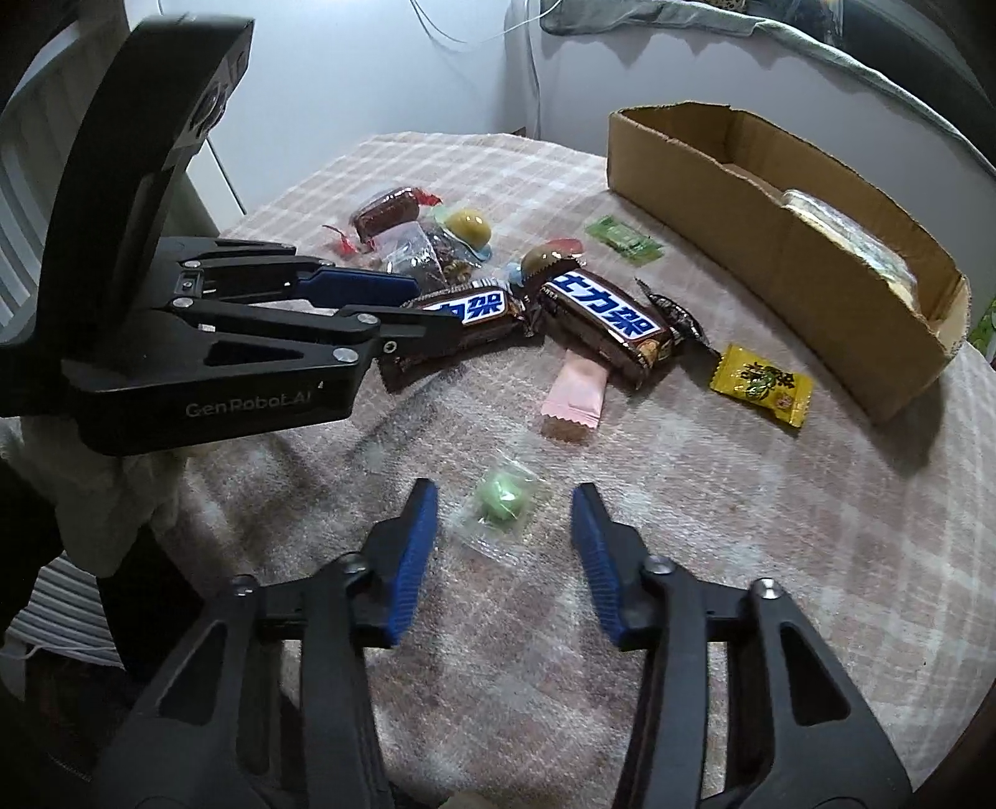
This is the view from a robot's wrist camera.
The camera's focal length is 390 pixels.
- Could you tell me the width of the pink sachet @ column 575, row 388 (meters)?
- 0.021 meters
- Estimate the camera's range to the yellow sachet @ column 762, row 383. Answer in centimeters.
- 14.0 centimeters
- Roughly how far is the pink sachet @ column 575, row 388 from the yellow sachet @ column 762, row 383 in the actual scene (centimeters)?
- 8.6 centimeters
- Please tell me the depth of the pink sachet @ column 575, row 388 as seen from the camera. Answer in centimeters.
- 15.2 centimeters
